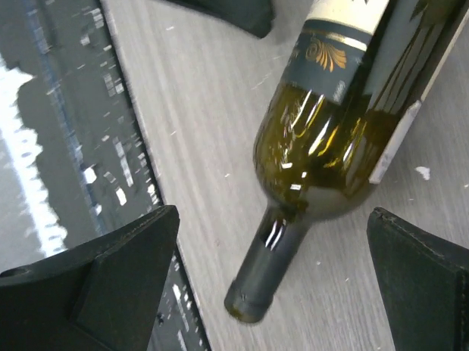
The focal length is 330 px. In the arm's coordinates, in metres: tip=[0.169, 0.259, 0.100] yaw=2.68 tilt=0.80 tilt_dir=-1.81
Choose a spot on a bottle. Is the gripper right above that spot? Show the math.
Bottle: at (377, 37)
Where the gripper would land: (278, 205)
Gap right in the image ~ 0.045 m
Gap up in the image ~ 0.077 m
Image right, in the arm's axes = (cos(yaw), sin(yaw)) = (cos(2.68), sin(2.68)) = (-0.895, 0.445)
Image up, in the arm's axes = (-sin(yaw), cos(yaw)) = (-0.445, -0.895)
Move = gap right * image right + gap up * image up = 0.045 * (-0.895, 0.445) + 0.077 * (-0.445, -0.895) = (-0.075, -0.049) m
Target = tip + move = (0.169, 0.259) + (-0.075, -0.049) = (0.094, 0.210) m
Length of the move = sqrt((-0.075)**2 + (-0.049)**2) = 0.090 m
Lined up (within 0.02 m)? 0.090 >= 0.02, so no
